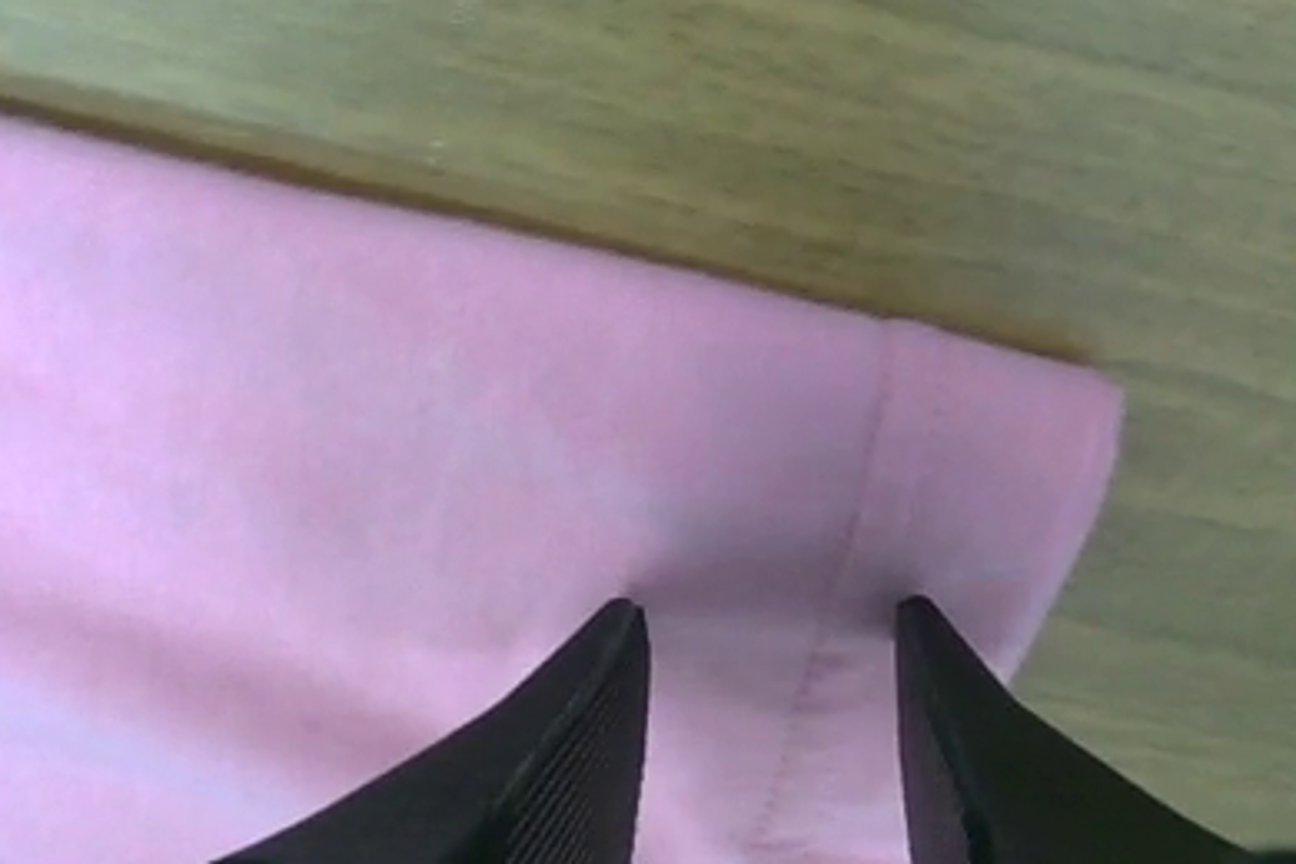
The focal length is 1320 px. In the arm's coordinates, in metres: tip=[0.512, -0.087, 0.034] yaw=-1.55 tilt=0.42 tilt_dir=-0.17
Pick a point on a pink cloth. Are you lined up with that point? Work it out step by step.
Pink cloth: pixel (177, 483)
Where the gripper would land: (766, 604)
Offset right in the image ~ -0.064 m
Offset up in the image ~ 0.019 m
Image right, in the arm's axes = (cos(yaw), sin(yaw)) = (cos(-1.55), sin(-1.55)) = (0.021, -1.000)
Image up, in the arm's axes = (-sin(yaw), cos(yaw)) = (1.000, 0.021)
Move = offset right * image right + offset up * image up = -0.064 * (0.021, -1.000) + 0.019 * (1.000, 0.021) = (0.018, 0.064) m
New position = tip + move = (0.512, -0.087) + (0.018, 0.064) = (0.530, -0.023) m
Length of the move = sqrt(0.018**2 + 0.064**2) = 0.066 m
Lined up (within 0.02 m)? 0.066 >= 0.02, so no
